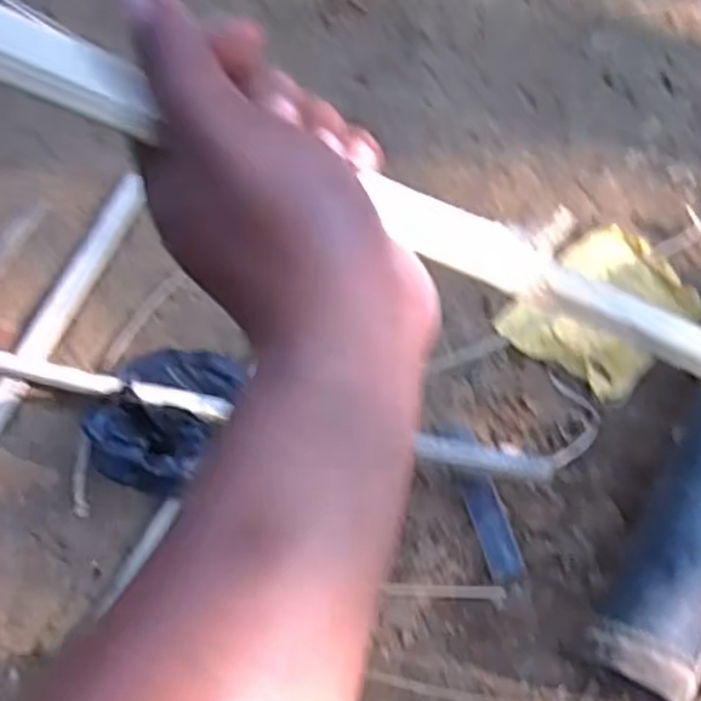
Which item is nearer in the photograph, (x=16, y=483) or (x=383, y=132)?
(x=16, y=483)

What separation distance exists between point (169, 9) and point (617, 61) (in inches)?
38.63

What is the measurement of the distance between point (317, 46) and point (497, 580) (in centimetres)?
78.0

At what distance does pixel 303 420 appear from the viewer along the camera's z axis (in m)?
0.241

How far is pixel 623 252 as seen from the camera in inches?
36.83

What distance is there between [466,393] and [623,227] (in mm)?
272

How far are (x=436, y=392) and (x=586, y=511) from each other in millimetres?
203

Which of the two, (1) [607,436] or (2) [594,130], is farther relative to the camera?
(2) [594,130]

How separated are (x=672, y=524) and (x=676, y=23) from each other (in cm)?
75.2

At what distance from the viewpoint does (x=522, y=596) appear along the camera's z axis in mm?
770

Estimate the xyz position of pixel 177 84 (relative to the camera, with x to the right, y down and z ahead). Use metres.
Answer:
(-0.049, -0.075, 0.251)

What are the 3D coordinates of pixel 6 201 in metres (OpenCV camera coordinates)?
(-0.422, -0.181, 1.091)

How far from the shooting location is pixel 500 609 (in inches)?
30.18

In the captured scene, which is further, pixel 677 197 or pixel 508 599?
pixel 677 197

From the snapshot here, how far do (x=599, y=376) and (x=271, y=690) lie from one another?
27.95 inches

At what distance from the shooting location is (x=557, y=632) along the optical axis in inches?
29.55

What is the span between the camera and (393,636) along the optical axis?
767 millimetres

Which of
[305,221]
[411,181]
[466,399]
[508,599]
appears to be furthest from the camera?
[411,181]

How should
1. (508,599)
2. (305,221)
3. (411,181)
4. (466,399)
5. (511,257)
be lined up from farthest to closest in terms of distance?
(411,181)
(466,399)
(508,599)
(511,257)
(305,221)

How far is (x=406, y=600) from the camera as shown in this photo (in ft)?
2.542

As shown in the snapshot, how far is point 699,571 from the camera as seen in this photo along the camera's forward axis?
26.72 inches

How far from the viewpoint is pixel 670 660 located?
644mm

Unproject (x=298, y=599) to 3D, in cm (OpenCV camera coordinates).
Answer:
(-1.4, 7.0, 23.3)
